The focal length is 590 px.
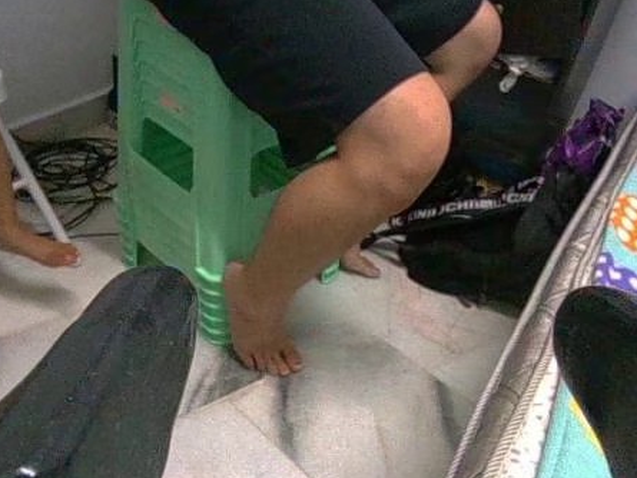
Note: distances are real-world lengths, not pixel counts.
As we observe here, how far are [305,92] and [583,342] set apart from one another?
0.61 metres

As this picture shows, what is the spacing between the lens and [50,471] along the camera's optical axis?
0.06 m

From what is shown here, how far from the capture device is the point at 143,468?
79mm

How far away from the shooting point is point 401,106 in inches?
25.48

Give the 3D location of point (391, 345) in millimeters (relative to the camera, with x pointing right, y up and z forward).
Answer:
(143, -210, 1123)

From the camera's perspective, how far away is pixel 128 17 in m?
0.91

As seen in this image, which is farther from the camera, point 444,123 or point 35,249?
point 35,249

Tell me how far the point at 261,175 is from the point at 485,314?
587mm

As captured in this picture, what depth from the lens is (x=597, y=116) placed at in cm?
134.8

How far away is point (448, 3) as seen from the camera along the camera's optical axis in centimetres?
93.5

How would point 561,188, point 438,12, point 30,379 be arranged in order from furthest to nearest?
point 561,188
point 438,12
point 30,379

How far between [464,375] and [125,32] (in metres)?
0.83

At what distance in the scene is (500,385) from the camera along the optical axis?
0.58m

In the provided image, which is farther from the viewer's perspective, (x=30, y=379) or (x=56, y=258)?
(x=56, y=258)

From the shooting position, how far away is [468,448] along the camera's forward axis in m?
0.52

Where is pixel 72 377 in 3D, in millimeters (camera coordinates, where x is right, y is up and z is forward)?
(-28, -16, 66)

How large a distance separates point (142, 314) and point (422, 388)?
102.9cm

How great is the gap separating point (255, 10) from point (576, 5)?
69.6 centimetres

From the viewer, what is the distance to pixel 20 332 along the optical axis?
1.07 meters

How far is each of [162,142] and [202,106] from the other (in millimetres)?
152

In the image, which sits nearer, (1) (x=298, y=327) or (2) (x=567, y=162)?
(1) (x=298, y=327)

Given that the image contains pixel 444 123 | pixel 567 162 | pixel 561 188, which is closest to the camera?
pixel 444 123

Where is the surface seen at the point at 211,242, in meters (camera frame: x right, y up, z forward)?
(-0.177, -0.007, 0.970)
